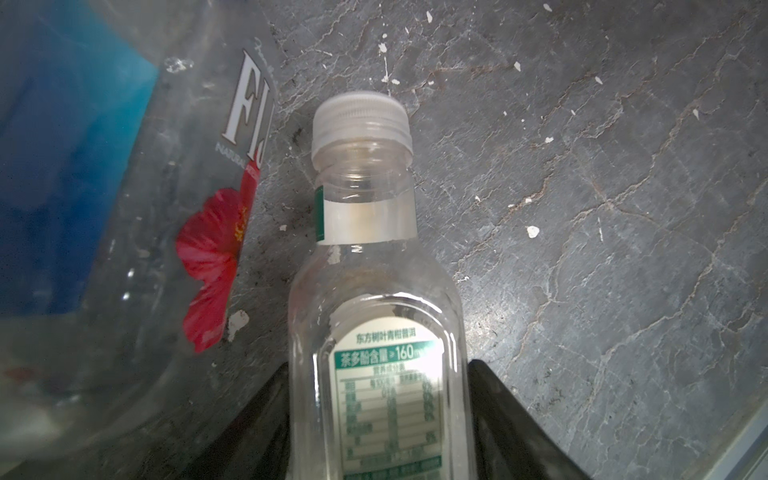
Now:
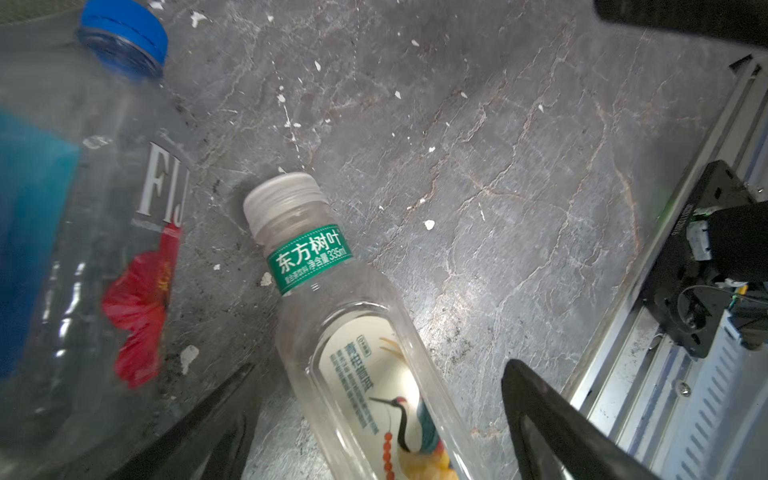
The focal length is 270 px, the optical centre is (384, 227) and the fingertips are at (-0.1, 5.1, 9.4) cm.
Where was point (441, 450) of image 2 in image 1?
out of view
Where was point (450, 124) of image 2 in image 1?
[576, 113]
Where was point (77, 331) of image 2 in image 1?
[146, 272]
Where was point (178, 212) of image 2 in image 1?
[261, 150]
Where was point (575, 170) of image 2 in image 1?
[731, 201]
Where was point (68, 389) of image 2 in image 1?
[131, 341]
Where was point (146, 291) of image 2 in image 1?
[223, 237]
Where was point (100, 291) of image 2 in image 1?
[175, 225]
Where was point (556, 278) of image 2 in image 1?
[686, 336]
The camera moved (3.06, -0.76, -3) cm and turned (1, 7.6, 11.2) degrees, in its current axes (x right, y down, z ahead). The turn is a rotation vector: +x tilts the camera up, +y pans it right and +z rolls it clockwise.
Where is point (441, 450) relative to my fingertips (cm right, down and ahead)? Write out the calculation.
Match in image 1: out of view, so can't triangulate
Depth by eye ≈ 10.9 cm
Right of the camera ≈ 2.3 cm
Down from the camera ≈ 8.5 cm
Offset = (right, down, depth) - fingertips = (2.3, 8.5, 10.9) - (-0.1, 5.1, 9.4) = (2.4, 3.4, 1.5) cm
Between the fingers? no
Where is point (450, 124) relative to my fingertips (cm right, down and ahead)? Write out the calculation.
Match in image 1: (576, 113)
Lens distortion: small
With the camera's turn undone = (576, 113) rotated by (-1, -7.6, -11.2) degrees = (503, 98)
Shift in x = 503 - 450 = 53 px
Pixels from centre = 503 - 384 = 119 px
Depth = (focal length · move right - pixels from centre · move ahead) / shift = (270 · 3.06 - 119 · (-3)) / 53 = (826.2 - (-357)) / 53 = 1183.2 / 53 = 22.3 cm
Right of the camera ≈ 5.4 cm
Down from the camera ≈ -7.9 cm
Offset = (right, down, depth) - fingertips = (5.4, -7.9, 22.3) - (-0.1, 5.1, 9.4) = (5.5, -13.0, 12.9) cm
Between the fingers? no
